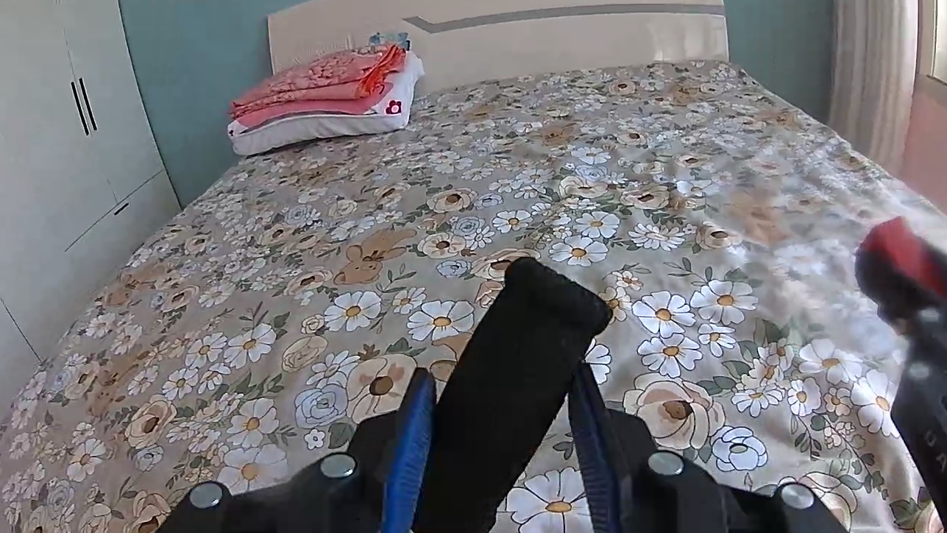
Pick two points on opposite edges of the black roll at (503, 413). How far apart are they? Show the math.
True size ≈ 3.1 cm
Edge pixels: (447, 382), (545, 436)
Apparent size = √((545 − 447)² + (436 − 382)²) = 112 px
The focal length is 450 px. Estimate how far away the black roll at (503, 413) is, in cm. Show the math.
Distance = focal length × true size ÷ apparent size = 450 × 3.1 ÷ 112 = 12.5 cm
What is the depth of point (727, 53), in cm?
143.4
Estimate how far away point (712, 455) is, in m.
0.32
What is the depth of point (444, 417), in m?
0.12
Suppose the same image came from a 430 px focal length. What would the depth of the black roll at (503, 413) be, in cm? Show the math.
Distance = focal length × true size ÷ apparent size = 430 × 3.1 ÷ 112 = 11.9 cm
